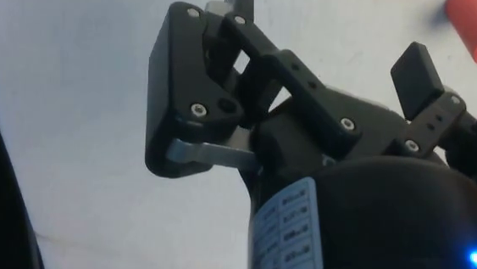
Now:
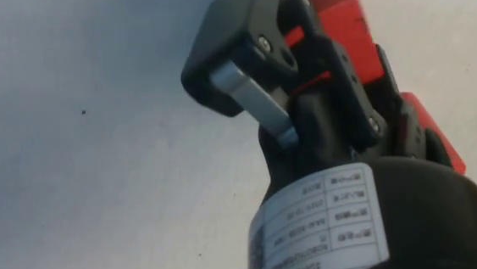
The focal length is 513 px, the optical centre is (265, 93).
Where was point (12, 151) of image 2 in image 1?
[157, 15]
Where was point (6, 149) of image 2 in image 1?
[153, 13]
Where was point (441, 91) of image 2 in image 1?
out of view
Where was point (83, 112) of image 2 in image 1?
out of view
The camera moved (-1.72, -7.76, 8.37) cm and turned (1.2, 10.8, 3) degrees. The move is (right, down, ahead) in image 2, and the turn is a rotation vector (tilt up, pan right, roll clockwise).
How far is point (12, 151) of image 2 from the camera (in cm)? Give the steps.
Match in image 1: (157, 15)
Lens distortion: small
Without the rotation = (157, 15) rotated by (-1.2, -10.8, -3) degrees = (47, 30)
Parallax in y = 30 - 151 = -121 px
Pixels from centre = 30 - 93 = -63 px
Depth = (focal length · move down - pixels from centre · move ahead) / parallax = (513 · (-7.76) - (-63) · 8.37) / (-121) = (-3980.88 - (-527.31)) / (-121) = -3453.57 / (-121) = 28.5 cm
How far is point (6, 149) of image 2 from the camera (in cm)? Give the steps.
Match in image 1: (153, 13)
Lens distortion: small
Without the rotation = (153, 13) rotated by (-1.2, -10.8, -3) degrees = (42, 28)
Parallax in y = 28 - 149 = -121 px
Pixels from centre = 28 - 93 = -65 px
Depth = (focal length · move down - pixels from centre · move ahead) / parallax = (513 · (-7.76) - (-65) · 8.37) / (-121) = (-3980.88 - (-544.05)) / (-121) = -3436.83 / (-121) = 28.4 cm
